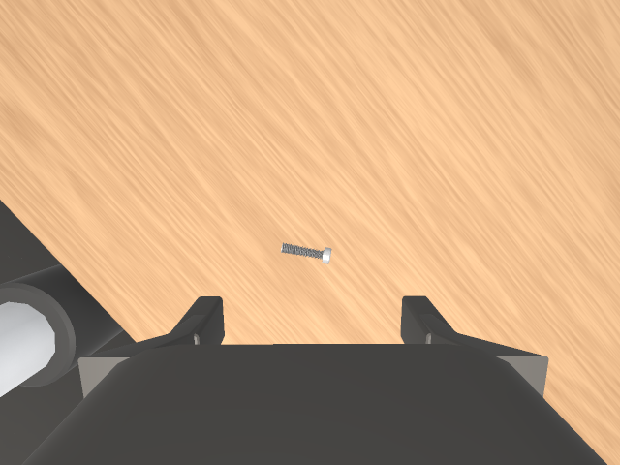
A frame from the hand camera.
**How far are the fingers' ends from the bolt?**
I estimate 13.5 centimetres.

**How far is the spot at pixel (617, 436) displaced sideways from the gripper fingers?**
Something like 24.4 centimetres to the right.

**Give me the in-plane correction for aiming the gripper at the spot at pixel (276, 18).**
Adjust 2.5 centimetres to the left and 15.3 centimetres up.

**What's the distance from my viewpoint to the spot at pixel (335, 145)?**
It's 26.1 centimetres away.

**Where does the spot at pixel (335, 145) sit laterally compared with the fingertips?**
Best guess: 1.7 centimetres to the right.

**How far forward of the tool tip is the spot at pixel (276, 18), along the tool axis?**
Estimated 15.1 centimetres.

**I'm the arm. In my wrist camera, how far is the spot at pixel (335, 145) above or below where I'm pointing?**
Should be 6.6 centimetres up.

